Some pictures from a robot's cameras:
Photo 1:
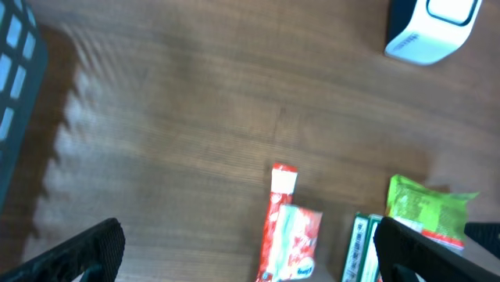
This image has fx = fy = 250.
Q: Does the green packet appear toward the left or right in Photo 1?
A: Right.
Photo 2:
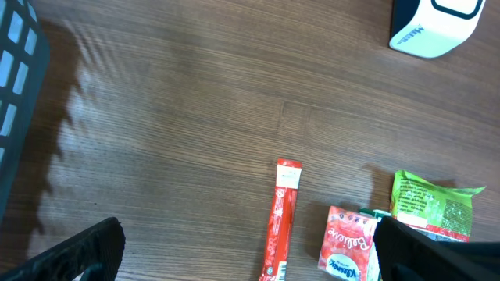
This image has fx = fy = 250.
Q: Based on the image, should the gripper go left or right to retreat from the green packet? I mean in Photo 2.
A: Left.
